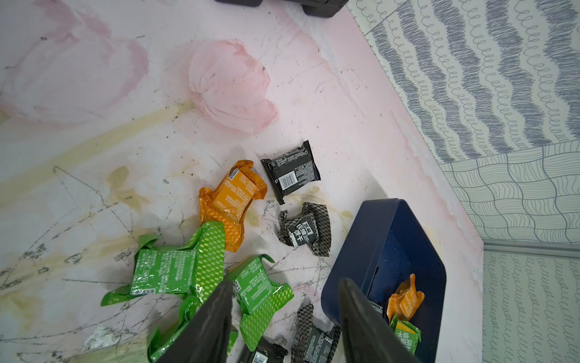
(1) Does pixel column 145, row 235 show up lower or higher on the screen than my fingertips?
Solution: higher
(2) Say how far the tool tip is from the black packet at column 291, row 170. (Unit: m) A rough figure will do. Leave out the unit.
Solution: 0.17
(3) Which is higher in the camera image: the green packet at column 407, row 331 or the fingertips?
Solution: the fingertips
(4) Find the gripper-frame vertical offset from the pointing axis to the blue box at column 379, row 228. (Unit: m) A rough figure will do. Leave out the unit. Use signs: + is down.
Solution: 0.10
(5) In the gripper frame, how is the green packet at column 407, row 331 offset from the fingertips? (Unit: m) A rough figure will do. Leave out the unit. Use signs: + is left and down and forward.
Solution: [-0.19, 0.25, 0.11]
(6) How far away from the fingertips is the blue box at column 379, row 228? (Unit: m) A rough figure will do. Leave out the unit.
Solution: 0.23
